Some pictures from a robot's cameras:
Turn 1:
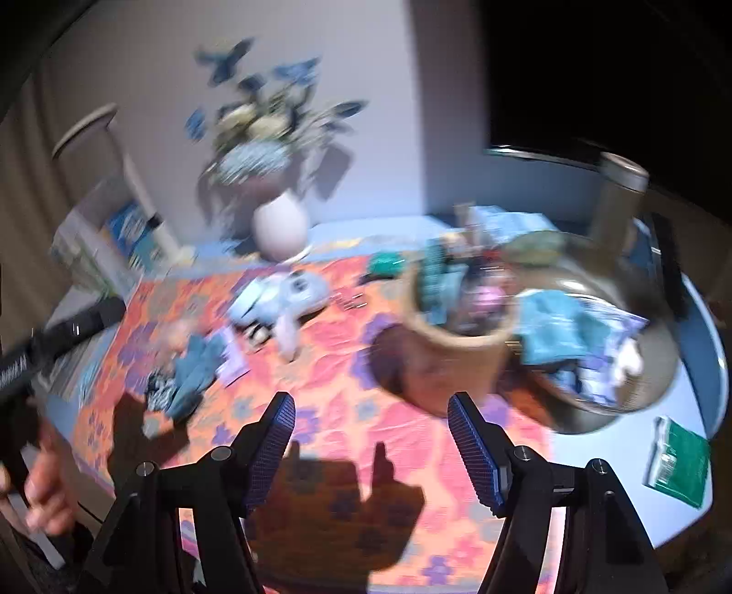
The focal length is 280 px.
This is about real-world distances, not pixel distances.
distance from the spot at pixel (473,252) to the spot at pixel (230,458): 18.6cm
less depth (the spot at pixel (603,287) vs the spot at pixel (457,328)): The spot at pixel (457,328)
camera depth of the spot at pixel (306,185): 49.0cm
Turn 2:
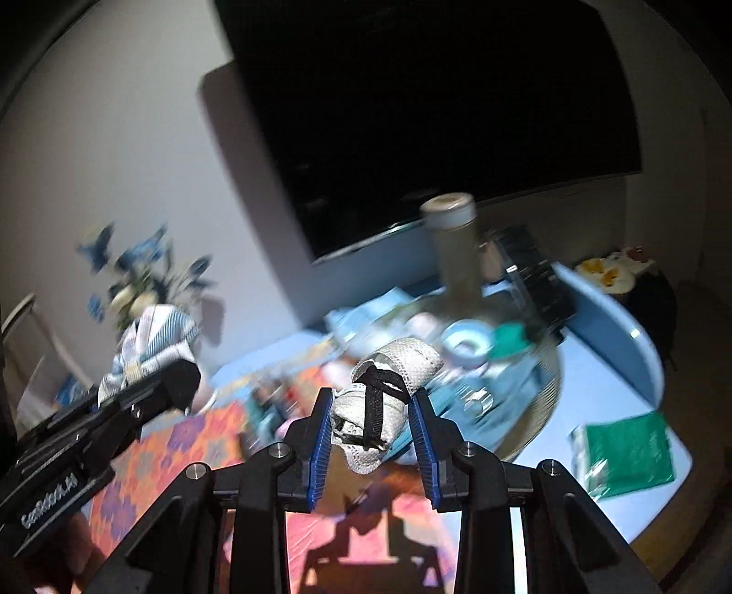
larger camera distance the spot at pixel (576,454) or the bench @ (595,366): The bench @ (595,366)
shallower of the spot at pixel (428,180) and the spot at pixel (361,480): The spot at pixel (361,480)
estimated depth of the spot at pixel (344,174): 35.5cm
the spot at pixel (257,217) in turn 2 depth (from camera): 44.7cm
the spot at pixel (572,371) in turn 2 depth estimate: 30.6cm
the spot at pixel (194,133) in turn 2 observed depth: 32.9cm
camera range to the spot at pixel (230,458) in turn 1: 6.9cm
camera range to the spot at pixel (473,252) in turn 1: 18.5cm
